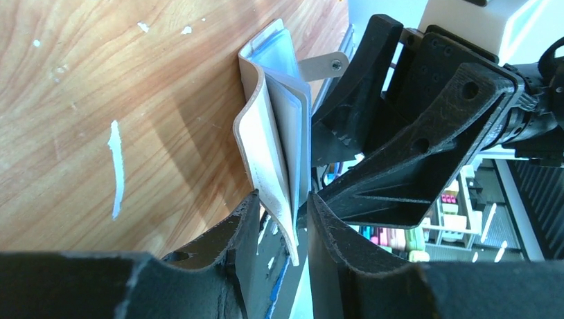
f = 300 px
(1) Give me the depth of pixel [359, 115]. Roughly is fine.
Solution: 21 cm
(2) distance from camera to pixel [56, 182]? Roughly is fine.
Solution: 9 cm
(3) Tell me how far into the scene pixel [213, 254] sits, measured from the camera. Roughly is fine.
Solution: 8 cm
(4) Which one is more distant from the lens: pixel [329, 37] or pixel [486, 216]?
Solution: pixel [486, 216]
